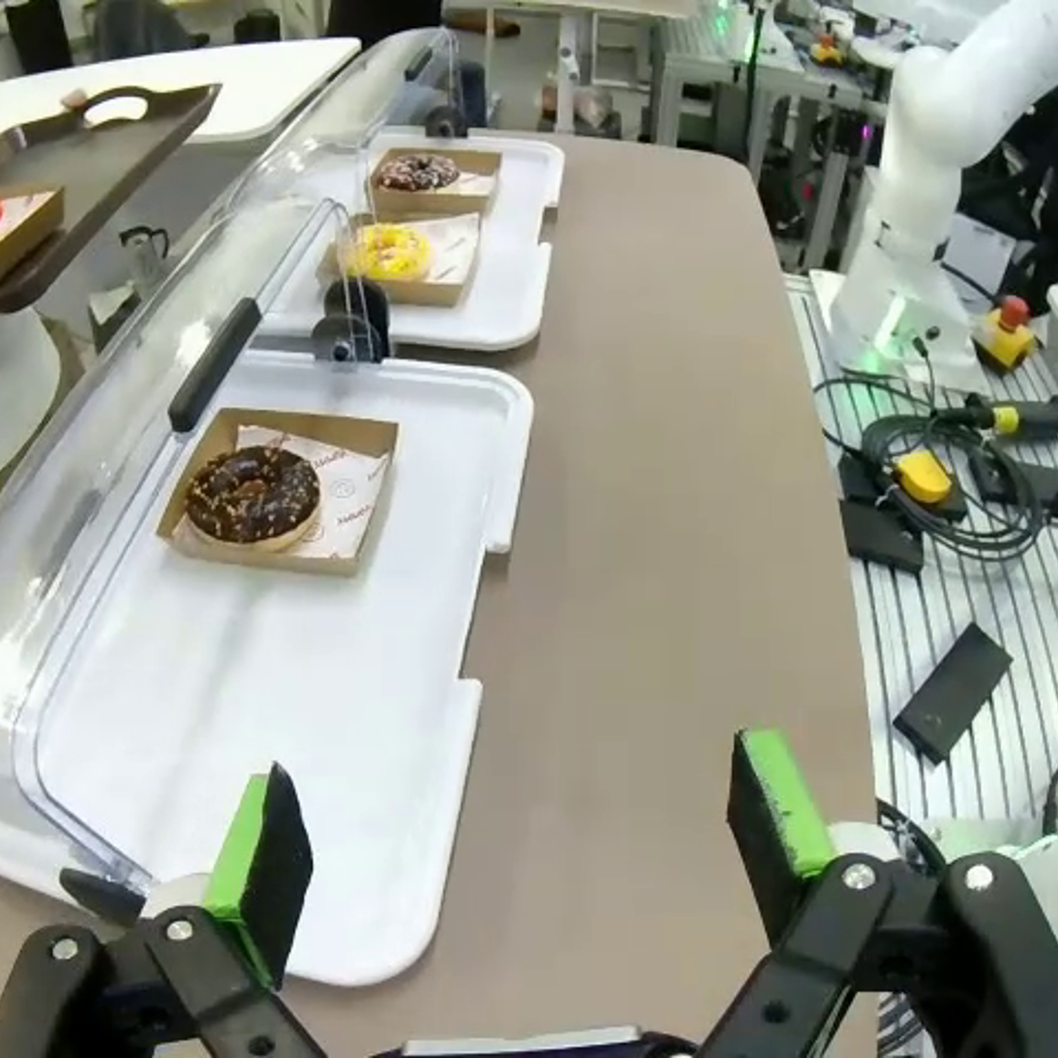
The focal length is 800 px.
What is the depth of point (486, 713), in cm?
46.2
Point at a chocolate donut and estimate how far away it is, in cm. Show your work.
Pixel: (254, 497)
Edges: (190, 486), (316, 506)
Apparent size = sqrt((316 - 190)^2 + (506 - 486)^2) = 128 px
Real size ≈ 9.0 cm
Depth = focal length * real size / apparent size = 800 * 9.0 / 128 = 56.2 cm
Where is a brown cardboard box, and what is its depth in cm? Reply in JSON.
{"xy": [42, 221], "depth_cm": 52.0}
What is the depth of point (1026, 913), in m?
0.072
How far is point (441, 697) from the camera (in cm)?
45.5
